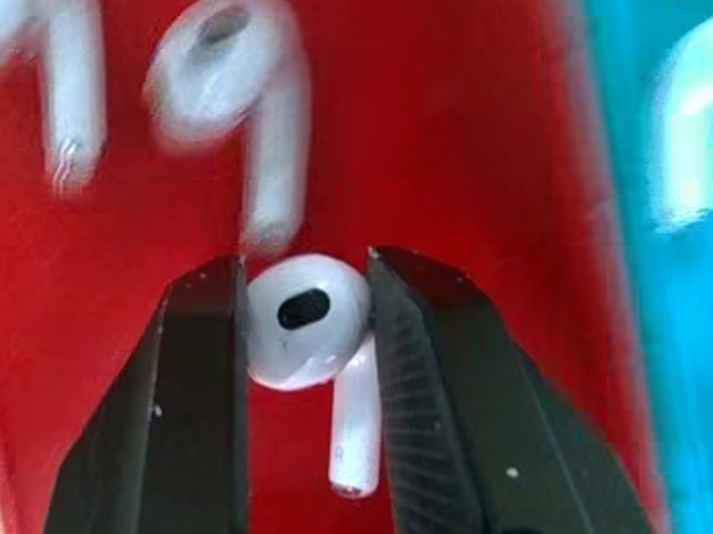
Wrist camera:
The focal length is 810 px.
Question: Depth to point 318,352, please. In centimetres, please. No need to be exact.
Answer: Roughly 10 centimetres

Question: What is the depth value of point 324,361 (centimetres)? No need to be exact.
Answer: Roughly 10 centimetres

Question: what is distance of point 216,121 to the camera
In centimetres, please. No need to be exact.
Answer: Roughly 10 centimetres

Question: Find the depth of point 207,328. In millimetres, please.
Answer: Roughly 75 millimetres

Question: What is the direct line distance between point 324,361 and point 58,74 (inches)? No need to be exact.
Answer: Roughly 2 inches

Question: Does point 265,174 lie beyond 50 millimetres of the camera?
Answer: Yes

